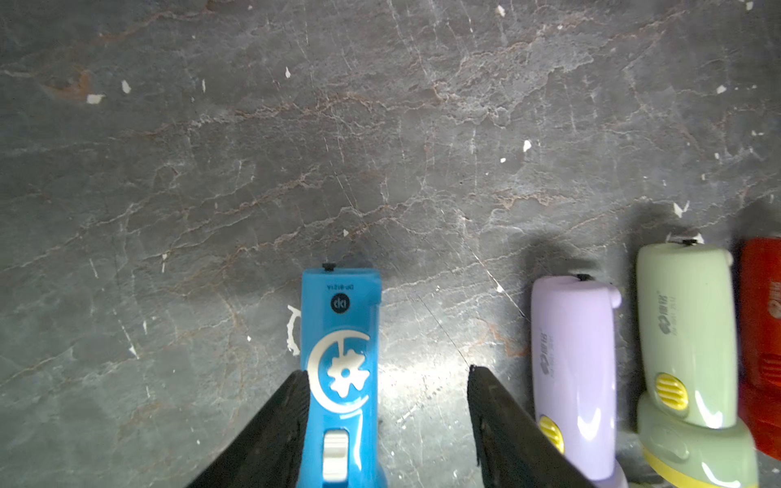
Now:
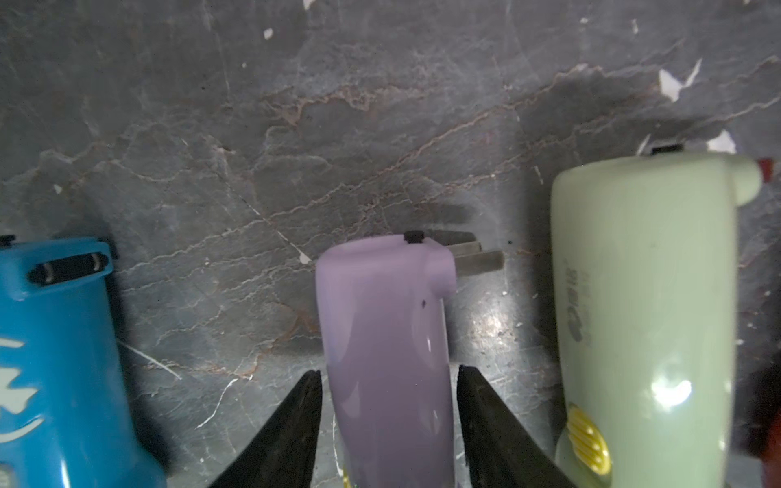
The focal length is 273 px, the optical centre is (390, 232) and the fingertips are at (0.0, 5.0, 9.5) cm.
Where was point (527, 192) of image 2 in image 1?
[619, 256]
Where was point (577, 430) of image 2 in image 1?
[664, 386]
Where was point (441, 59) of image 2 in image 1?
[585, 185]
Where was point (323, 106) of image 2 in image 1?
[525, 201]
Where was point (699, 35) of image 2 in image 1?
[688, 190]
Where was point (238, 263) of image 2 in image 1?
[458, 290]
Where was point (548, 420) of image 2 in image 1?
[625, 397]
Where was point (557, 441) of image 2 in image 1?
[636, 405]
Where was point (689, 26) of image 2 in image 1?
[684, 186]
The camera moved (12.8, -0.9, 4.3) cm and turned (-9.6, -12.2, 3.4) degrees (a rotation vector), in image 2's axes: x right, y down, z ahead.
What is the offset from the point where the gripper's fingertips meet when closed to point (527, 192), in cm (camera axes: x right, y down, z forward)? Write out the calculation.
Same point in image 1: (619, 256)
Lens distortion: small
Corrected for the turn = (619, 256) rotated by (9.6, 12.2, -3.4) degrees = (743, 191)
Shift in x = 743 - 527 = 216 px
Pixels from centre = 743 - 390 = 353 px
Depth = (focal length · move right - pixels from centre · move ahead) / shift = (273 · 12.8 - 353 · 4.3) / 216 = (3494.4 - 1517.9) / 216 = 1976.5 / 216 = 9.2 cm
Right of the camera = (x - centre x) · depth / focal length = (527 - 390) · 9.2 / 273 = 4.6 cm
Down from the camera = (y - centre y) · depth / focal length = (192 - 232) · 9.2 / 273 = -1.3 cm
Offset = (right, down, depth) - fingertips = (4.6, -1.3, 9.2) - (0.0, 5.0, 9.5) = (4.6, -6.3, -0.3) cm
Between the fingers? no
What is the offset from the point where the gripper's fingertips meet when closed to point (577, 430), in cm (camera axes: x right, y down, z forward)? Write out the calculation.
Same point in image 1: (664, 386)
Lens distortion: small
Corrected for the turn = (664, 386) rotated by (9.6, 12.2, -3.4) degrees = (790, 344)
Shift in x = 790 - 577 = 213 px
Pixels from centre = 790 - 390 = 400 px
Depth = (focal length · move right - pixels from centre · move ahead) / shift = (273 · 12.8 - 400 · 4.3) / 213 = (3494.4 - 1720) / 213 = 1774.4 / 213 = 8.3 cm
Right of the camera ≈ 5.7 cm
Down from the camera ≈ 5.6 cm
Offset = (right, down, depth) - fingertips = (5.7, 5.6, 8.3) - (0.0, 5.0, 9.5) = (5.7, 0.6, -1.2) cm
Between the fingers? no
